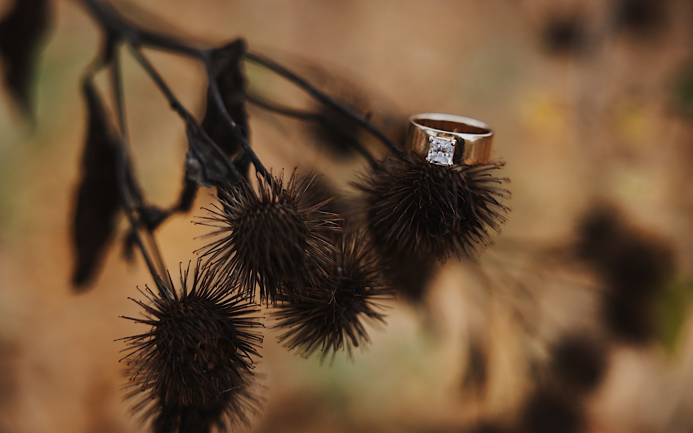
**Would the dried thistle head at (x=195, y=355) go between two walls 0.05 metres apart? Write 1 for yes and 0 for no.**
1

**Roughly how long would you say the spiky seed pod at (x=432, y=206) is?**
About 0.031 metres

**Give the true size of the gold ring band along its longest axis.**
About 0.019 metres

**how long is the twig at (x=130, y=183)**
About 0.068 metres

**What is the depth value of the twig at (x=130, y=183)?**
About 0.210 metres

